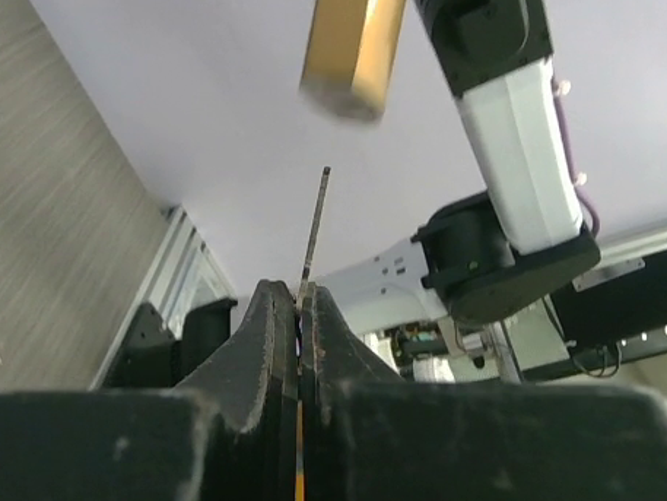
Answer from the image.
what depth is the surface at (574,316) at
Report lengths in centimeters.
approx. 98.1 centimeters
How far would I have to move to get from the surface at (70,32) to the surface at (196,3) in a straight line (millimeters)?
approx. 167 millimeters
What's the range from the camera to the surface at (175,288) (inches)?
approx. 30.0 inches
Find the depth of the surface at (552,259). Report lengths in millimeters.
approx. 447 millimeters
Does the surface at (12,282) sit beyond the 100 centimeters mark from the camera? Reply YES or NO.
NO
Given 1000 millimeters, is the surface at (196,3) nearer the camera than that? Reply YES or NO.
YES
